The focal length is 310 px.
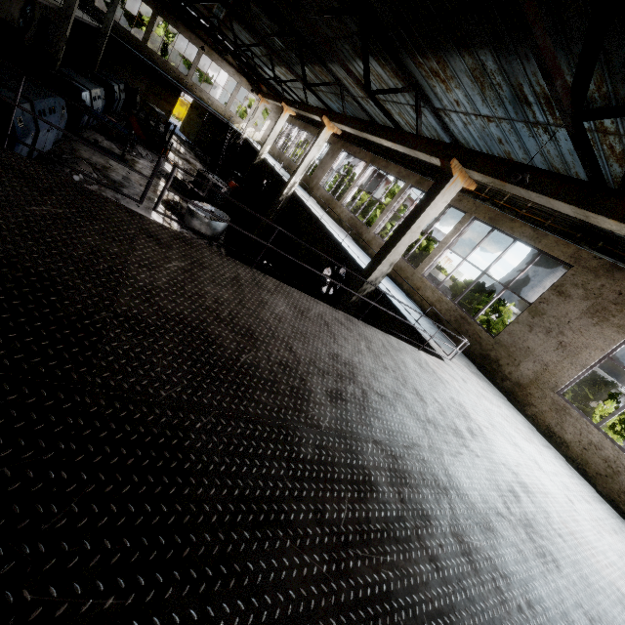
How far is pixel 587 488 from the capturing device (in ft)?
20.0

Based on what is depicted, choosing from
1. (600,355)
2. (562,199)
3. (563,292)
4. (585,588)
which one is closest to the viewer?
(585,588)

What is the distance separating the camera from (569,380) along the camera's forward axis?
7.30 metres

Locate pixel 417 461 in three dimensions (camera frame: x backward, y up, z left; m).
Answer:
(-2.96, -1.41, -1.00)

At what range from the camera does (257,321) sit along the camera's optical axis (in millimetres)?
3154

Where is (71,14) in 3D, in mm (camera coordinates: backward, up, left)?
(-16938, 16170, 13047)

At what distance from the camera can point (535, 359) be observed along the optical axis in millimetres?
7965

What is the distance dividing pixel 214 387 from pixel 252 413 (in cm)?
31

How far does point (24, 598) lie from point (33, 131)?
47.5 feet

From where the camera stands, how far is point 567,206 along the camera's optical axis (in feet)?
19.2

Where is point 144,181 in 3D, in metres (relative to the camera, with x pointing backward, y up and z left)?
(-16.08, 6.76, 8.67)

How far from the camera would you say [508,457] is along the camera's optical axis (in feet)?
15.3

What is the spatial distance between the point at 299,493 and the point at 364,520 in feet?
1.67

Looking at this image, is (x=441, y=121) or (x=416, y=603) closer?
(x=416, y=603)

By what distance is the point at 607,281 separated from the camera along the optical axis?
7.39 metres

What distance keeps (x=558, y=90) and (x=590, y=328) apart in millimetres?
5582

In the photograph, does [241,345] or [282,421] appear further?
[241,345]

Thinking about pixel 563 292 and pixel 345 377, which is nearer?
pixel 345 377

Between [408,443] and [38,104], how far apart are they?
1510 cm

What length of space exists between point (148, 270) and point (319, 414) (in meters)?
1.90

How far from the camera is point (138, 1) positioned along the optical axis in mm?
32156

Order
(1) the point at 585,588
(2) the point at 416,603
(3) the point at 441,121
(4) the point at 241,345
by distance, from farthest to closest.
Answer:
(3) the point at 441,121, (1) the point at 585,588, (4) the point at 241,345, (2) the point at 416,603

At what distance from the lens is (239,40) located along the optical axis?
78.8 feet
